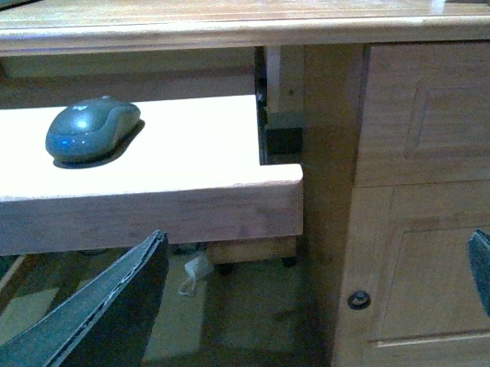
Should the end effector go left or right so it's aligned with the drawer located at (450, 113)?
Measured against the claw, the drawer located at (450, 113) lies right.
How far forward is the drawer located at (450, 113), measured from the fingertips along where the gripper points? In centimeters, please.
Only counting the approach direction, the drawer located at (450, 113) is forward of the fingertip plane by 35 cm.
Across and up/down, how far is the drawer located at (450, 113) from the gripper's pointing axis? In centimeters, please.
The sideways and vertical offset from the gripper's axis to the drawer located at (450, 113) is 20 cm right and 10 cm down.
